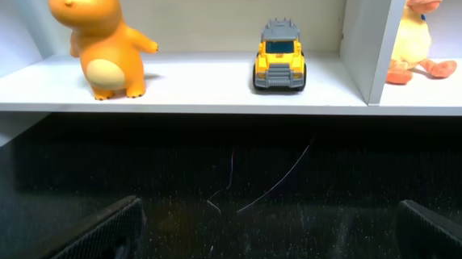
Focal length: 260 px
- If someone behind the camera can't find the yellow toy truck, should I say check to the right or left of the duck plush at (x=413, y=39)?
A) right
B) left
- B) left
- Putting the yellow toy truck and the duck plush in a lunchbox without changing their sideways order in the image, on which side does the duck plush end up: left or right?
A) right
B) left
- A) right
